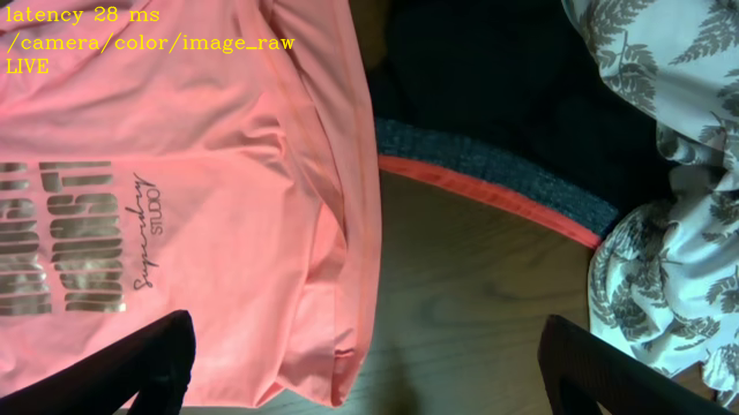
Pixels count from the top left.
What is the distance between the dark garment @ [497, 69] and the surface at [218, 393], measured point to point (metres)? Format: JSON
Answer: {"result_m": 0.417}
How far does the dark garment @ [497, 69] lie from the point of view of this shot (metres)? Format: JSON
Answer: {"result_m": 0.338}
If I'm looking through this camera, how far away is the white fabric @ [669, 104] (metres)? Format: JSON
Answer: {"result_m": 0.264}
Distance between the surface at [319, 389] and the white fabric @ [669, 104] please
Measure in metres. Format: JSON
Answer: {"result_m": 0.380}
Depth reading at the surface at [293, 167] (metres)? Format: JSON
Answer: {"result_m": 0.342}
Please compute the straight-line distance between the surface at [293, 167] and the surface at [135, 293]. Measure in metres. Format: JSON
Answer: {"result_m": 0.200}
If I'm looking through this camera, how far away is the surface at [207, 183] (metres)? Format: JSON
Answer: {"result_m": 0.347}
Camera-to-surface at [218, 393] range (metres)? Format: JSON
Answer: {"result_m": 0.381}
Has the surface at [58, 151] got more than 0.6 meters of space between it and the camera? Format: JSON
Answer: {"result": false}
